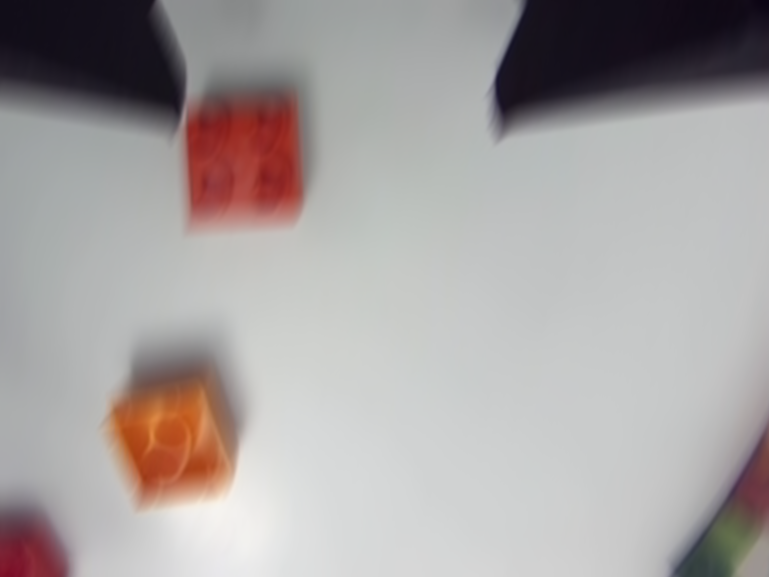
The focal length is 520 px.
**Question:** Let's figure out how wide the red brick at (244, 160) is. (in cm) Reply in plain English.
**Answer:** I'd estimate 3.2 centimetres.

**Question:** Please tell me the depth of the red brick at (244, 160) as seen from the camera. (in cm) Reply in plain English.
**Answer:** It's about 14.2 centimetres away.

